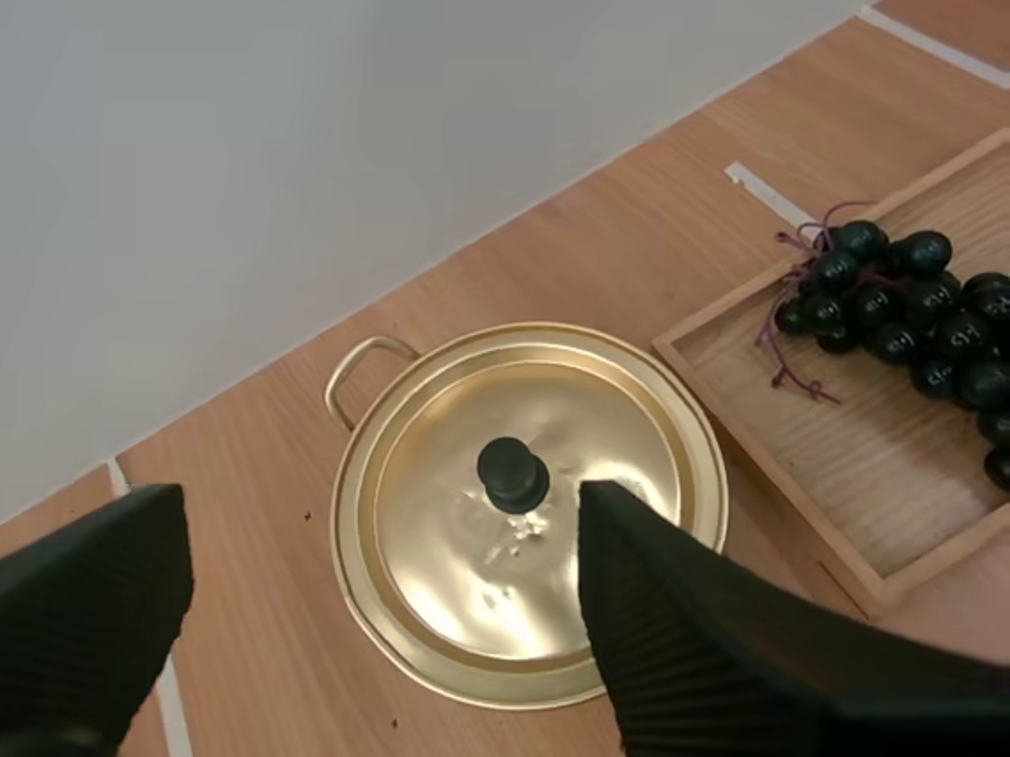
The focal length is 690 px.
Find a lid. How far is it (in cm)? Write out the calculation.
Position in the image: (585, 451)
Opposite edges: (392, 661), (647, 357)
Size in pixels = sqrt((647 - 392)^2 + (661 - 357)^2) = 397 px
Actual size ≈ 16.8 cm
Distance = focal length * actual size / size in pixels = 690 * 16.8 / 397 = 29.2 cm
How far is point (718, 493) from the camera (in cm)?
27.3
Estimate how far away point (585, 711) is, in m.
0.309
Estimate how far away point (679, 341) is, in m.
0.372
